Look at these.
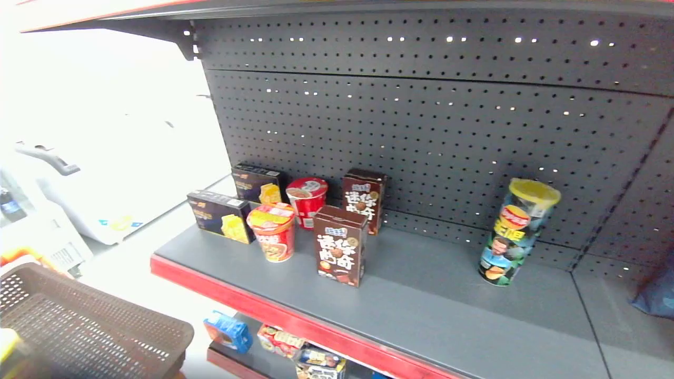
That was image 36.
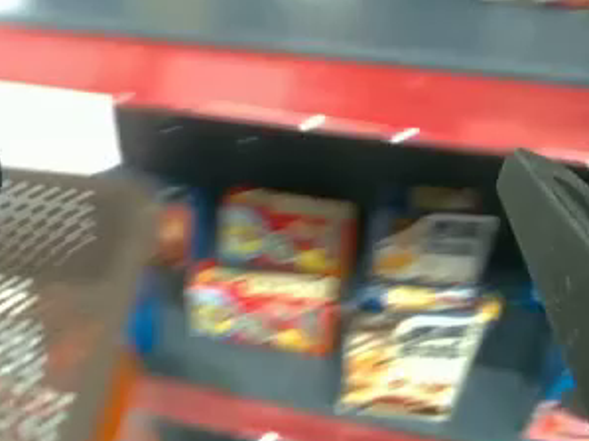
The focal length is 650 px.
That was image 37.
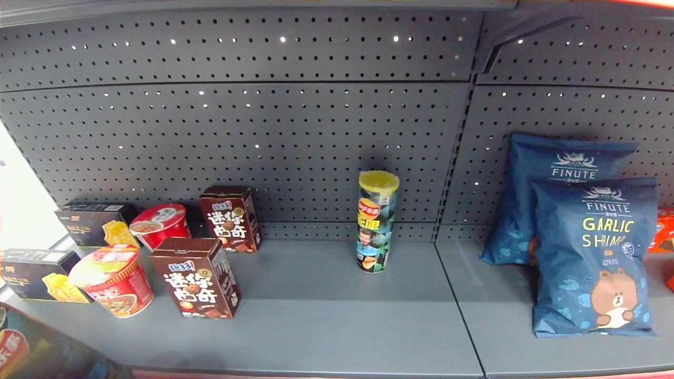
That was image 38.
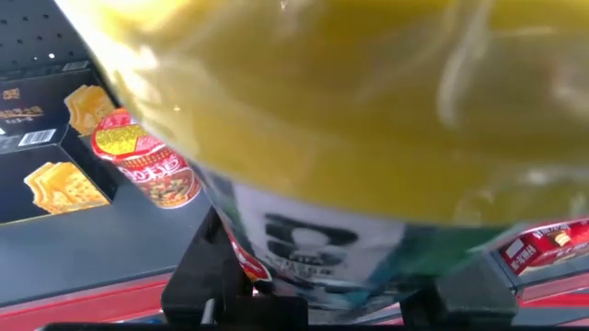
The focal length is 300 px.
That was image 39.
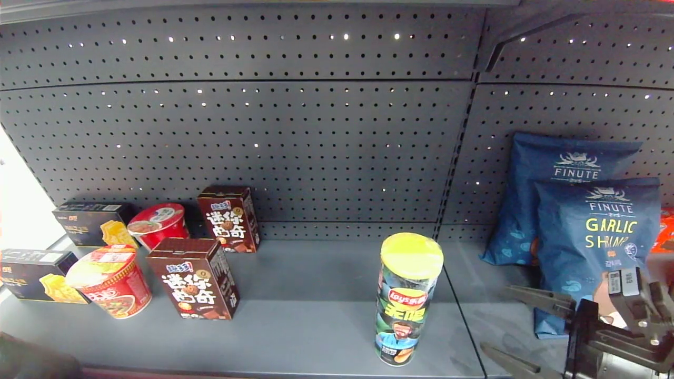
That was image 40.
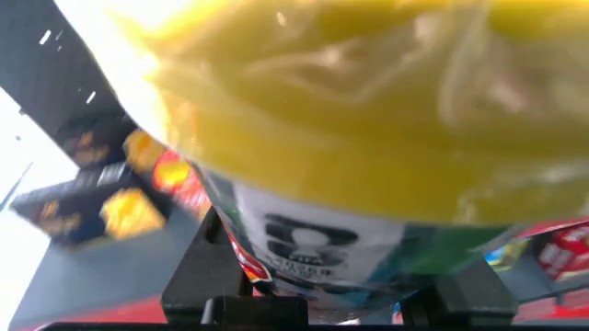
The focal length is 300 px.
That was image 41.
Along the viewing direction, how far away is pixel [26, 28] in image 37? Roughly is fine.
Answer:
16 inches
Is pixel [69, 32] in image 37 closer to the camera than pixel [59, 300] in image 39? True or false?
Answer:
False
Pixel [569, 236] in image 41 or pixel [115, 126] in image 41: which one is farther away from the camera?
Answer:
Pixel [569, 236] in image 41
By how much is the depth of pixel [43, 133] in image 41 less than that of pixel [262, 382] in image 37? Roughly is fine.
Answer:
9 inches
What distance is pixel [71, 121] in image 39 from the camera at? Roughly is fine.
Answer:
17 inches
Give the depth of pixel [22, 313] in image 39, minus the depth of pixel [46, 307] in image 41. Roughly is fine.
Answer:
-3 inches
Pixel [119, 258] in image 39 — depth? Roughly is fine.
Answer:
13 inches
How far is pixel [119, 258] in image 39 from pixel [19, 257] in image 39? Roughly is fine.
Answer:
4 inches
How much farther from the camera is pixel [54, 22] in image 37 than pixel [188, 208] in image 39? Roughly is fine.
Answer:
2 inches
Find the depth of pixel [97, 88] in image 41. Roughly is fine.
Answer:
18 inches
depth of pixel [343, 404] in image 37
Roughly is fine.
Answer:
28 inches
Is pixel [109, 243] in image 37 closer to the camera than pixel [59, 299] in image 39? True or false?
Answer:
False
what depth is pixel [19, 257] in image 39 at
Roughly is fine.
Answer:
13 inches
